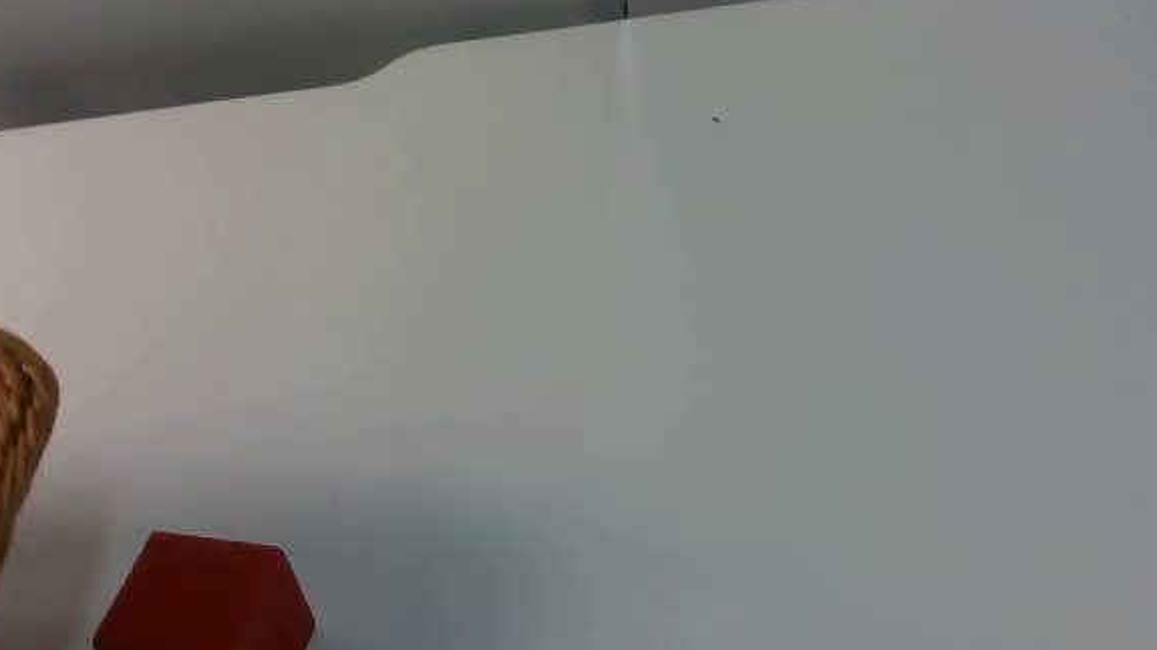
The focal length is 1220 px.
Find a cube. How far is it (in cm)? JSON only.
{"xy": [204, 630], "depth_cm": 40.4}
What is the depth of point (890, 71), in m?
0.666
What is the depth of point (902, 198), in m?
0.592
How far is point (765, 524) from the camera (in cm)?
46.6
